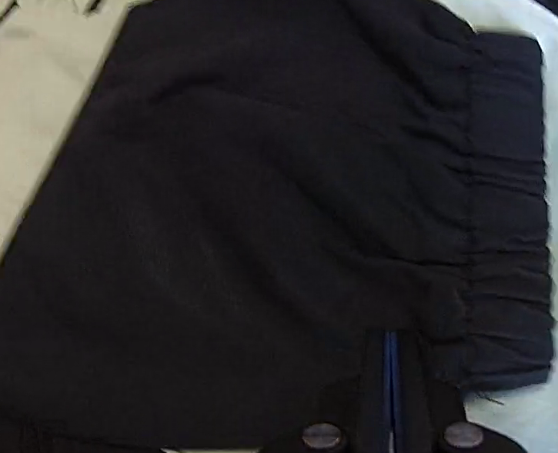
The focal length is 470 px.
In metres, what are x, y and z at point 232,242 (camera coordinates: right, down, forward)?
(-0.014, 0.005, 0.142)

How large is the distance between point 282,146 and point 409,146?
3.9 centimetres

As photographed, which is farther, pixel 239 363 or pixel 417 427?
pixel 239 363

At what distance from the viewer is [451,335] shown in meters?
0.11

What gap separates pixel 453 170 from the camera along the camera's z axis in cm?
12.4

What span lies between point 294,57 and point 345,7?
27 mm

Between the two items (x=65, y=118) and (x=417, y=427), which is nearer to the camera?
(x=417, y=427)

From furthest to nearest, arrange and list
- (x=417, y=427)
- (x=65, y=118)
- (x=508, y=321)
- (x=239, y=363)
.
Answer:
(x=65, y=118) > (x=239, y=363) > (x=508, y=321) > (x=417, y=427)

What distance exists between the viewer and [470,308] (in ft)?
0.35

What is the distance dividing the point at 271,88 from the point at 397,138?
0.155 ft

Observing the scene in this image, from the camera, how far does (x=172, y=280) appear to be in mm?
146

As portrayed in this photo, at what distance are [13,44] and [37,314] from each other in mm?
204

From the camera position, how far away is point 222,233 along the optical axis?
0.472 feet

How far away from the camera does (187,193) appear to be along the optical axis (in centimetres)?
15.3

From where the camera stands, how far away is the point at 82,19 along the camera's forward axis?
23.9 cm

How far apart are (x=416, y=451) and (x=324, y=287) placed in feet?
0.20

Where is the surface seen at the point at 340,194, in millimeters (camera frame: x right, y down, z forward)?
(17, -9, 133)

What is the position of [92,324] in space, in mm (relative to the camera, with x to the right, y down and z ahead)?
(-65, 33, 151)

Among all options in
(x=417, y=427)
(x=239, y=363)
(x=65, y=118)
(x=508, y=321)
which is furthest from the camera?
(x=65, y=118)

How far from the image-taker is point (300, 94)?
14.9cm

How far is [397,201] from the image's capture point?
0.415 ft

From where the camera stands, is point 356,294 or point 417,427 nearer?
point 417,427

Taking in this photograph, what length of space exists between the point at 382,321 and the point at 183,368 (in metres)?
0.06
